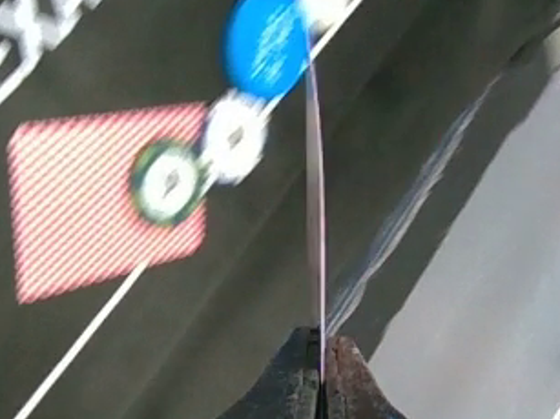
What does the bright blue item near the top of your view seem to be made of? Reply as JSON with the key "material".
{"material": "plastic"}
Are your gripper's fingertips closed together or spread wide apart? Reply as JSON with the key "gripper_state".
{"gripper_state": "closed together"}
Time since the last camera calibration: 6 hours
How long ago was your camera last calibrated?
6 hours ago
Which is closer to the camera if you compare the spot @ (84, 210) and the blue button @ (267, 35)?
the spot @ (84, 210)
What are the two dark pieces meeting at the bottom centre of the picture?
Your gripper's fingertips
